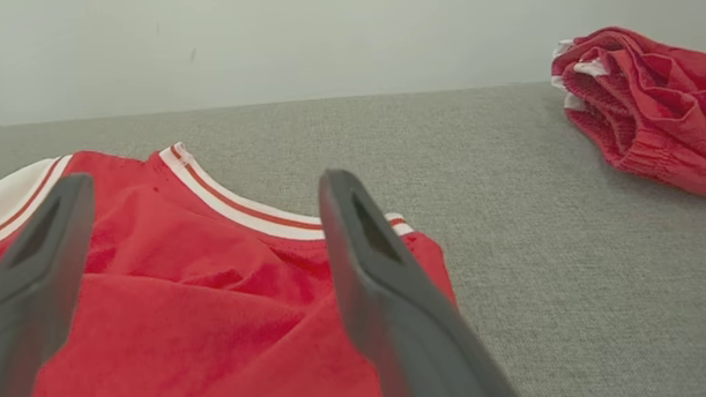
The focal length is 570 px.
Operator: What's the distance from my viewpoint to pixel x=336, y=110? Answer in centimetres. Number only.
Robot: 43.6
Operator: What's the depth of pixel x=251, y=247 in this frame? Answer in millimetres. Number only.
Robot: 264
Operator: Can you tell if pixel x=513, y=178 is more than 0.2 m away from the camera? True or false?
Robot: True
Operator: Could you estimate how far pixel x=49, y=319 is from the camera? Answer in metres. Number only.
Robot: 0.077
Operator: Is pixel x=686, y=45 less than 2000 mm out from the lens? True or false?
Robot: True
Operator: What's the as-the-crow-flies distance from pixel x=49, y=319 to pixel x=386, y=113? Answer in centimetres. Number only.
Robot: 36.6
